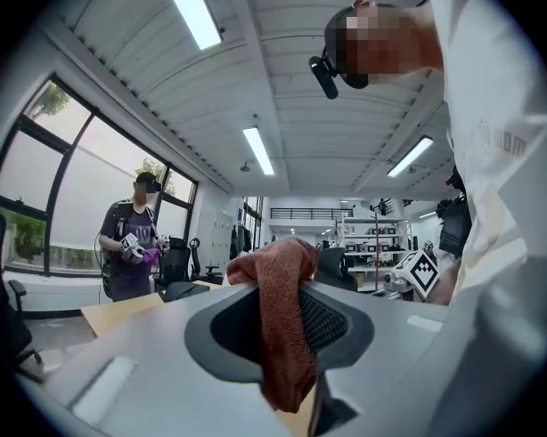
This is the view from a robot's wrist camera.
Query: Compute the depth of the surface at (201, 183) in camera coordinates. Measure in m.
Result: I'd say 3.08 m.
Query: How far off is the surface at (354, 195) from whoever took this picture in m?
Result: 3.47 m from the camera.
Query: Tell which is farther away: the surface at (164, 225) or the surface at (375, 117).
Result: The more distant is the surface at (164, 225).
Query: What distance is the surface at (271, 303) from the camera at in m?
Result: About 0.09 m from the camera.
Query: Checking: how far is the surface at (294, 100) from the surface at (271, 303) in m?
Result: That's roughly 2.02 m.
